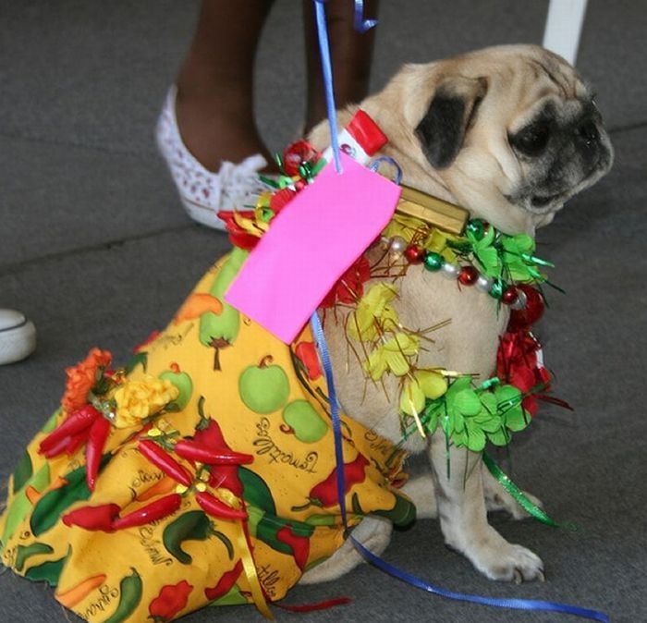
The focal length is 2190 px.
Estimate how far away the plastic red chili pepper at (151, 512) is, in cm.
160.5
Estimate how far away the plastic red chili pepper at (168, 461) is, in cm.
161.2
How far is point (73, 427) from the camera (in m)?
1.647
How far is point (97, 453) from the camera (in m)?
1.634
